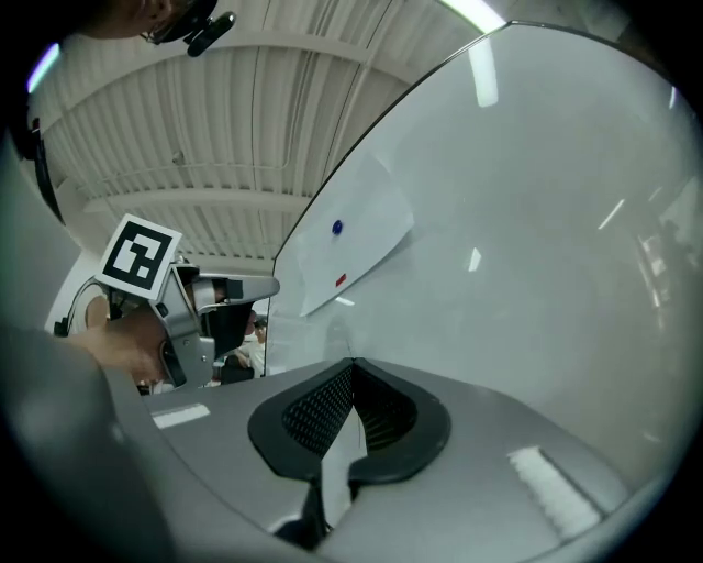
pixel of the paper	(352, 249)
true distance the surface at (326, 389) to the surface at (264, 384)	3.2 centimetres
